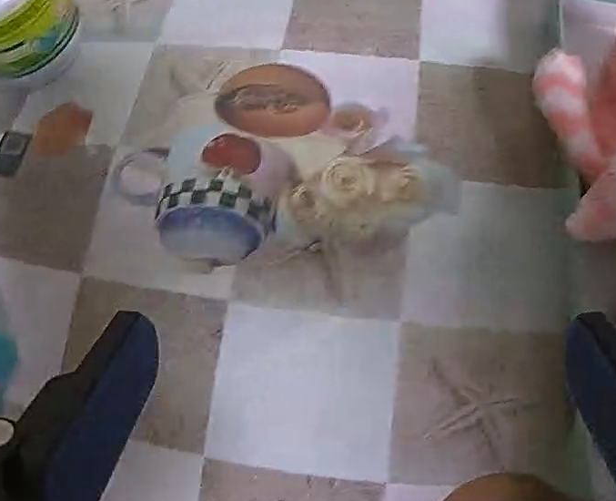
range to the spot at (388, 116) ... 24 cm
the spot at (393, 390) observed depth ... 20 cm
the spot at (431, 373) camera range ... 20 cm
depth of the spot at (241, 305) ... 22 cm
